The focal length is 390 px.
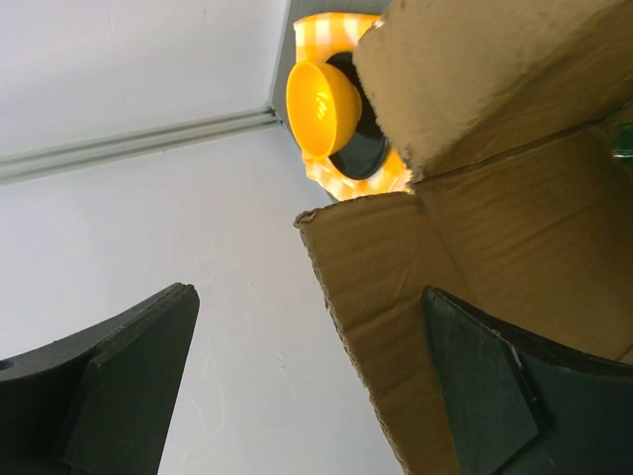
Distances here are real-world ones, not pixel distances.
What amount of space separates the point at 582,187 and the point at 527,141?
0.152ft

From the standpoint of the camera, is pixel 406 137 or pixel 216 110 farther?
pixel 216 110

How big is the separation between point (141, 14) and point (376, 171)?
35.9 centimetres

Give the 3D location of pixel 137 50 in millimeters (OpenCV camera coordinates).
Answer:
(-245, -257, 524)

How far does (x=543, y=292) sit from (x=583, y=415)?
141 mm

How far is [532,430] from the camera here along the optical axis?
0.246 feet

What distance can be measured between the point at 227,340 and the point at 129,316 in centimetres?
45.8

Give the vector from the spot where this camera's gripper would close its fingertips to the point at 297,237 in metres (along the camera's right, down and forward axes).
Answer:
(-0.030, -0.021, 0.495)

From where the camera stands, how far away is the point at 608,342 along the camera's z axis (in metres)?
0.188

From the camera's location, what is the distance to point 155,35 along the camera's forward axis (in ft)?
1.700

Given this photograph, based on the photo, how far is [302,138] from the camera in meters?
0.495

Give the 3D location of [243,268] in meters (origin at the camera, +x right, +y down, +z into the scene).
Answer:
(-0.113, 0.044, 0.596)

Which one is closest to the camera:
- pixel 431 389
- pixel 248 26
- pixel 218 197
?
pixel 431 389

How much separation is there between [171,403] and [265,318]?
1.480ft

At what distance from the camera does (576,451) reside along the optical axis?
66 mm

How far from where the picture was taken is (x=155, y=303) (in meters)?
0.114

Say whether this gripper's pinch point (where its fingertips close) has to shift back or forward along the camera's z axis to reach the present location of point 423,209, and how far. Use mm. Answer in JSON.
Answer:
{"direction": "forward", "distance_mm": 25}

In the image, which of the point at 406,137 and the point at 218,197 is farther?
the point at 218,197

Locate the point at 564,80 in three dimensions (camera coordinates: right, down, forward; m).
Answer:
(0.092, -0.060, 0.144)

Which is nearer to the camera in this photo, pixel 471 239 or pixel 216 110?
pixel 471 239

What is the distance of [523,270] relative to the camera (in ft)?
0.611

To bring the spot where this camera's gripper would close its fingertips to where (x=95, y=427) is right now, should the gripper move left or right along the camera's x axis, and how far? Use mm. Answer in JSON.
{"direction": "left", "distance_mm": 43}

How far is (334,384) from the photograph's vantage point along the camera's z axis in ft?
1.795

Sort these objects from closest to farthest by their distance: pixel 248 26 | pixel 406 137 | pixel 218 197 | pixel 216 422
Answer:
1. pixel 406 137
2. pixel 216 422
3. pixel 248 26
4. pixel 218 197

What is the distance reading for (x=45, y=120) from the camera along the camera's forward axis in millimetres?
543

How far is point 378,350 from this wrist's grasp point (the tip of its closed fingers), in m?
0.035

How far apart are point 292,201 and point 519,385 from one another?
0.611 metres
